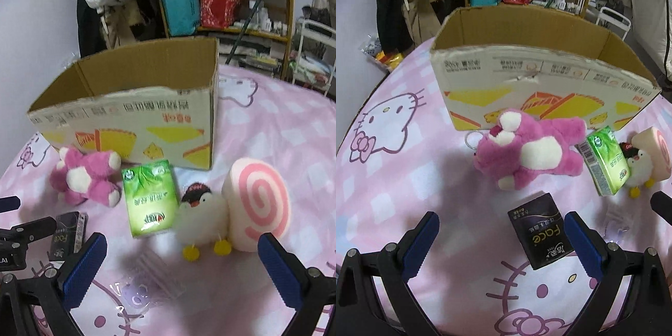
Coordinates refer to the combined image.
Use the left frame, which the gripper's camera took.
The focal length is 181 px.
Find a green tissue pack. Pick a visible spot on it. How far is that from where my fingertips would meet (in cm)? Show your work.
Where the fingertips would meet: at (184, 232), depth ≈ 12.9 cm
Green tissue pack: at (150, 199), depth ≈ 17.5 cm
Ahead = object depth - fingertip depth = 17.5 - 12.9 = 4.6 cm
Right of the fingertips ≈ -3.3 cm
Down from the fingertips ≈ -2.0 cm
Distance = sqrt(ahead^2 + right^2 + down^2) = sqrt(4.6^2 + (-3.3)^2 + (-2.0)^2) = 6.0 cm
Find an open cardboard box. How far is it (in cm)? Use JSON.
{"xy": [136, 117], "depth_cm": 15.1}
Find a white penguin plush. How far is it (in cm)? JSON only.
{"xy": [200, 218], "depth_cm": 15.5}
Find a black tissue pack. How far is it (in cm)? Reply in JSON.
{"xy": [68, 235], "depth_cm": 17.0}
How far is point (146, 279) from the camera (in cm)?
16.2
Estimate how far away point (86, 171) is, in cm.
19.0
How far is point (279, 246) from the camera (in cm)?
8.4
